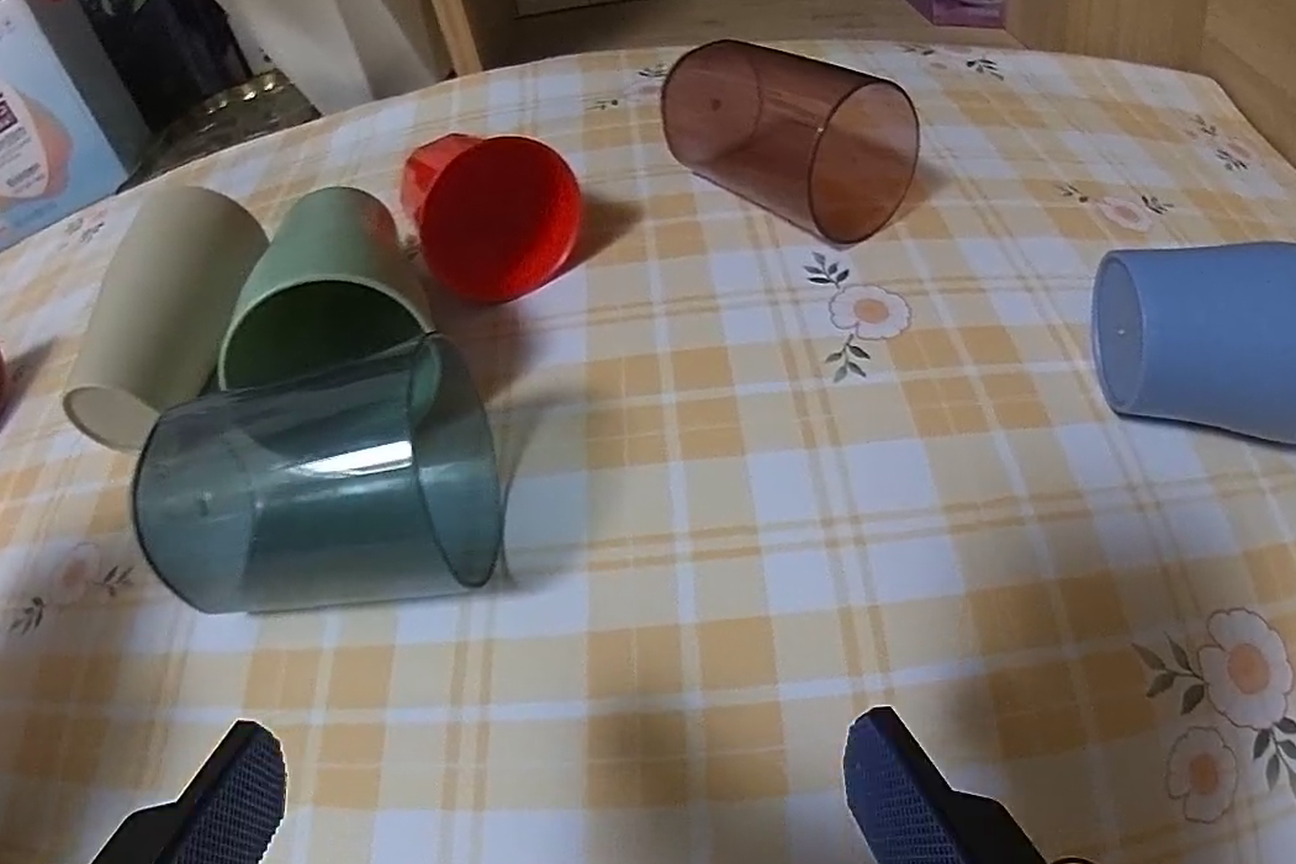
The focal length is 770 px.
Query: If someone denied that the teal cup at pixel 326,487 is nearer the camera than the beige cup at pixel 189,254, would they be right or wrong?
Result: Wrong
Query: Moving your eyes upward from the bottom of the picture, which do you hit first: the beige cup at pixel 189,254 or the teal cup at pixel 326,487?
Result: The teal cup
